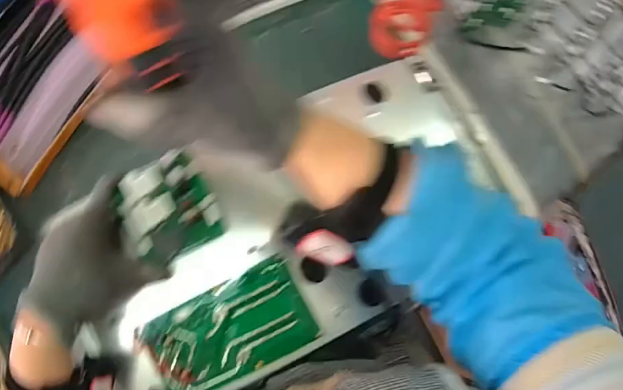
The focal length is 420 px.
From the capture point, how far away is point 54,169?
51.6cm

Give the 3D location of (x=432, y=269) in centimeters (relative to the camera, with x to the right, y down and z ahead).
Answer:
(8.5, 5.1, 28.1)

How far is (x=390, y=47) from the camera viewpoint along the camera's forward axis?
0.575 m

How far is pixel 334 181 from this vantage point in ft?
0.874

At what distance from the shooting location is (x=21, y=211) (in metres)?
0.496

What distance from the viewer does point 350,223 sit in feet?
0.931

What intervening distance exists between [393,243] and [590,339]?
0.145m

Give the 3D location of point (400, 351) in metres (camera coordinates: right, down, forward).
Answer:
(0.100, 0.172, 0.435)

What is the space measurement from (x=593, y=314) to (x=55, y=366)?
1.346ft

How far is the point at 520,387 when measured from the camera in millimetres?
205

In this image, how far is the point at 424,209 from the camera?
0.264 m

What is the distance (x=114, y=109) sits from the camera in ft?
0.640

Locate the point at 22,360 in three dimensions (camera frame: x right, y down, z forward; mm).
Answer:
(-239, 133, 264)

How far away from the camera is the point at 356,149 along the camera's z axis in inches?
10.70
